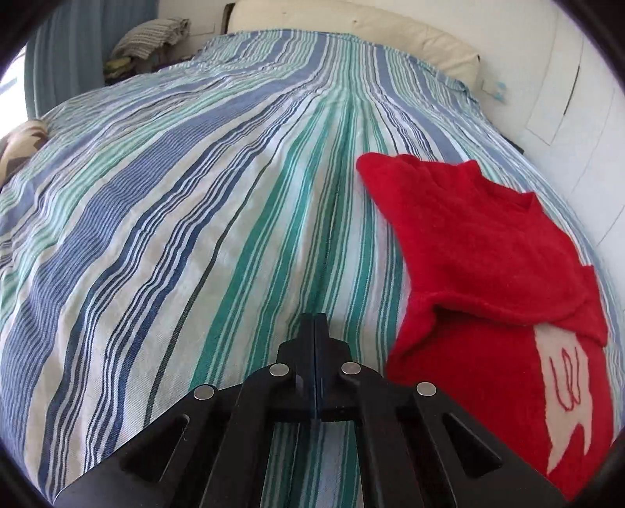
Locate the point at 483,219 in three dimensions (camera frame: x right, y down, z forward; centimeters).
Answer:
(16.5, -3.8, 18.2)

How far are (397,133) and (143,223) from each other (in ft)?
1.084

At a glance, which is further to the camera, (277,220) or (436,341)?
(277,220)

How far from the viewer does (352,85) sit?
2.096ft

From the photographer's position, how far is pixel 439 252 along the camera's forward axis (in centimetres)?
13.1

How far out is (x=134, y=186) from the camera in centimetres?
14.9

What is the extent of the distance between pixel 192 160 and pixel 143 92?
1.661 ft

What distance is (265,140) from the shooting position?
219 millimetres

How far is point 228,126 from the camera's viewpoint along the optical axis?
0.235 meters

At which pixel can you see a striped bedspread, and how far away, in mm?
(219, 218), 141 mm

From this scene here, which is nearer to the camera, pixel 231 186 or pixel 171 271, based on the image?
pixel 171 271

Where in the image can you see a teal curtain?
(58, 51)

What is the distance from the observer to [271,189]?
167 mm

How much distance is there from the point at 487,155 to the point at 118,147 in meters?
0.635

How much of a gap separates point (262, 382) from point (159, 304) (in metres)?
0.068

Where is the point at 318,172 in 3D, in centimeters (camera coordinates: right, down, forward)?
(0.8, -7.1, 18.9)

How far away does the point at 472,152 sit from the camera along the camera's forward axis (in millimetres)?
336

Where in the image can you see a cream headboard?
[351,27]

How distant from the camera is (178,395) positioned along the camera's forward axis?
7.8 centimetres

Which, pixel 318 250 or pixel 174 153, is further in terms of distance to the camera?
pixel 174 153
